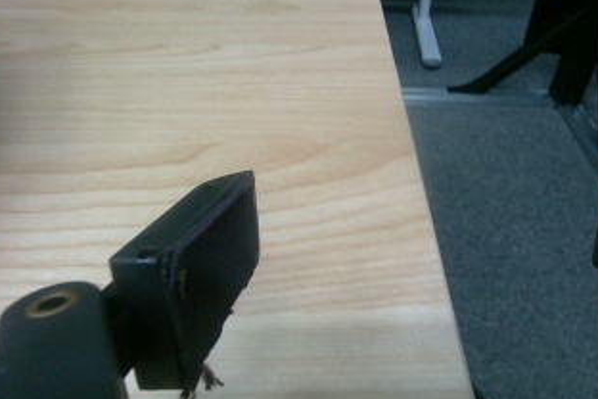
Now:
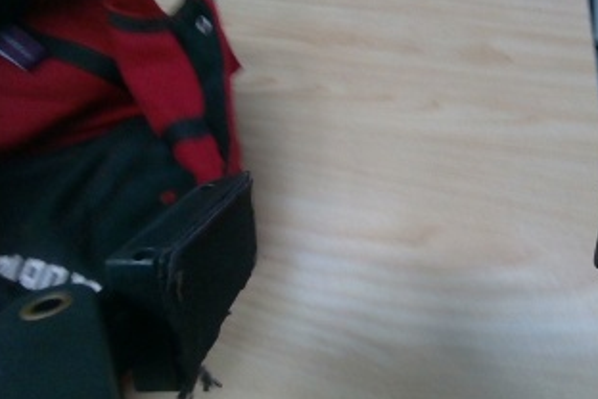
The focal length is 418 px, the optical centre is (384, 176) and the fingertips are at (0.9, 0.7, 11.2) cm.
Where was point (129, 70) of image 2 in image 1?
out of view
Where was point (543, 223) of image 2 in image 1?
[334, 123]
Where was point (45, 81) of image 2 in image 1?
out of view
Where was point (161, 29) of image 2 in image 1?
out of view
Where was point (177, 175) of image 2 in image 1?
out of view
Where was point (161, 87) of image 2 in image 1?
out of view
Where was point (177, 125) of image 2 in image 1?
out of view
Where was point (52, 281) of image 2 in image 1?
out of view
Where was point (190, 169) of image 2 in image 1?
out of view
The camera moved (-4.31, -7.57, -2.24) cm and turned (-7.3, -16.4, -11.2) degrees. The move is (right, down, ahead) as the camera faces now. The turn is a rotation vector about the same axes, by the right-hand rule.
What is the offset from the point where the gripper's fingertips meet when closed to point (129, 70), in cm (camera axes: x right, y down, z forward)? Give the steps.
In image 1: out of view, so can't triangulate
Estimated depth ≈ 22.2 cm
Right of the camera ≈ -13.7 cm
Down from the camera ≈ -5.7 cm
From the fingertips = (right, down, depth) − fingertips = (-13.7, -5.7, 22.2) − (0.9, 0.7, 11.2) = (-14.6, -6.4, 11.0) cm
If I closed now, would that point be between the fingertips? no
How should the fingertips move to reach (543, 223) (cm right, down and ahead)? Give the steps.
In image 1: (334, 123)
Lens distortion: small
Without the rotation = (334, 123) rotated by (7.3, 16.4, 11.2) degrees = (471, 70)
Parallax in y = 70 − 223 = -153 px
Pixels from centre = 70 − 176 = -106 px
Depth = (focal length × move down − pixels from centre × move ahead) / parallax = (418 × (-7.57) − (-106) × (-2.24)) / (-153) = (-3164.26 − 237.44) / (-153) = -3401.7 / (-153) = 22.2 cm
Right of the camera = (x − centre x) × depth / focal length = (543 − 384) × 22.2 / 418 = 8.4 cm
Down from the camera = (y − centre y) × depth / focal length = (223 − 176) × 22.2 / 418 = 2.5 cm
From the fingertips = (right, down, depth) − fingertips = (8.4, 2.5, 22.2) − (0.9, 0.7, 11.2) = (7.5, 1.8, 11.0) cm
If I closed now, would that point be between the fingertips? no
